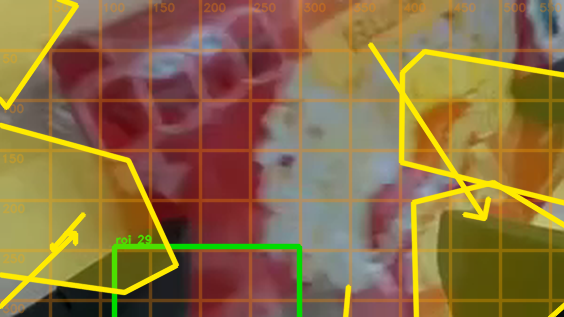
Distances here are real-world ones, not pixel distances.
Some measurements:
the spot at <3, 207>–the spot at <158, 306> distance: 0.042 m
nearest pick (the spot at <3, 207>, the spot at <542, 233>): the spot at <542, 233>
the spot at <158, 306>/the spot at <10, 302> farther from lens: the spot at <10, 302>
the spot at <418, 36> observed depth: 0.169 m
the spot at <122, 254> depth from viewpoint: 0.090 m
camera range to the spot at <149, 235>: 0.098 m
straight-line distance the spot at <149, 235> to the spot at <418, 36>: 0.103 m
